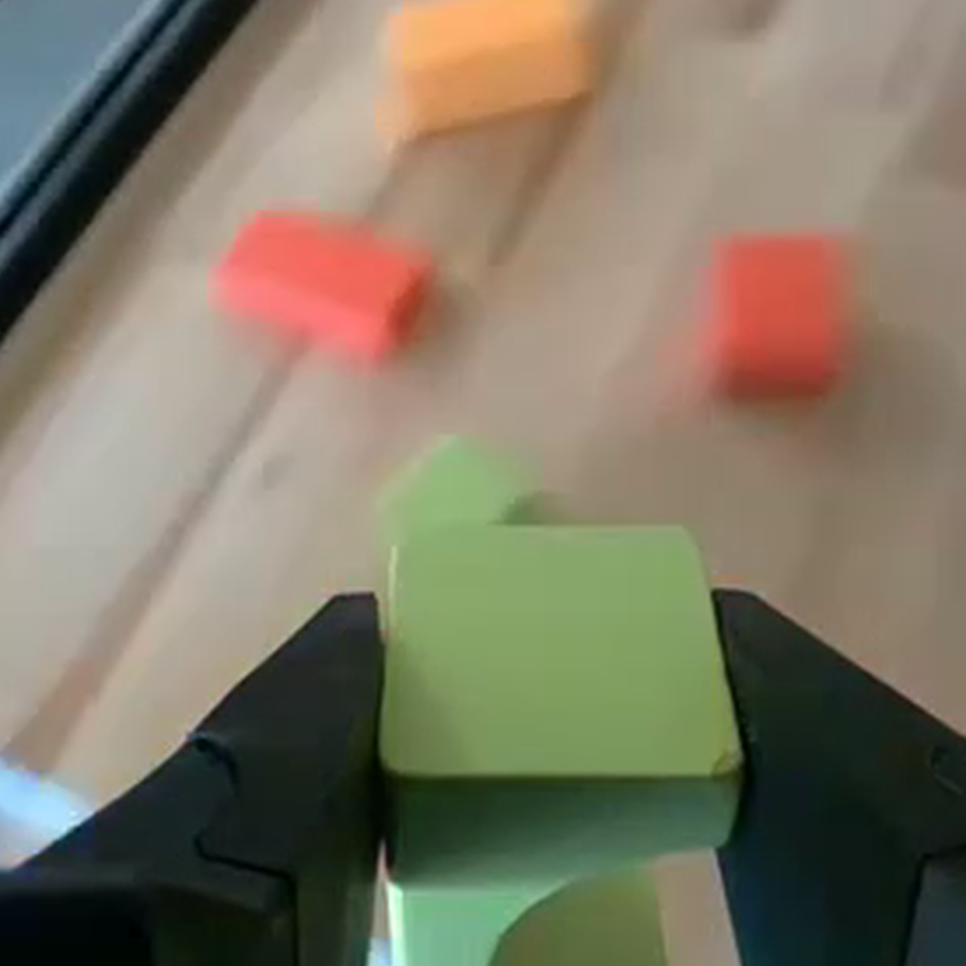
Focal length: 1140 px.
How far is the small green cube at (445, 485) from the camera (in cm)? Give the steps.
Physical size ~ 3.3 cm
Edges: (384, 496), (519, 473)
Size in pixels = sqrt((519 - 384)**2 + (496 - 473)**2) = 137 px
Distance = focal length * physical size / size in pixels = 1140 * 3.3 / 137 = 27.5 cm
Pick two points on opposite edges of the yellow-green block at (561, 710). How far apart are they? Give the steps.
Physical size ~ 3.0 cm
Edges: (561, 530), (561, 876)
Size in pixels = 876 - 530 = 346 px
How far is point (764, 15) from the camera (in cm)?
37.5
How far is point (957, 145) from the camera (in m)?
0.33
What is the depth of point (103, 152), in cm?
38.2
